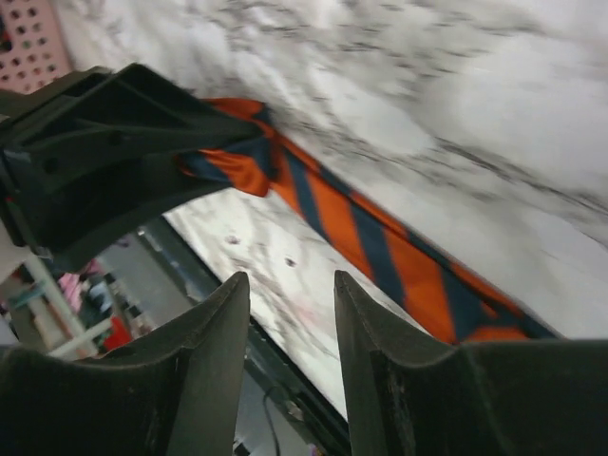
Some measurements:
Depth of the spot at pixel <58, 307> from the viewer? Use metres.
2.026 metres
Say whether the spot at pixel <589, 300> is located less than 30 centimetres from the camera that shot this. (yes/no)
yes
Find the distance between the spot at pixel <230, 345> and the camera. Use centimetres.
10.5 centimetres
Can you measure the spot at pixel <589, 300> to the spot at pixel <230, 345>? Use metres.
0.142 metres
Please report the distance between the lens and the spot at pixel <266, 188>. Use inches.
9.2 inches
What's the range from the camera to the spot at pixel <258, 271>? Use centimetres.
34.9 centimetres
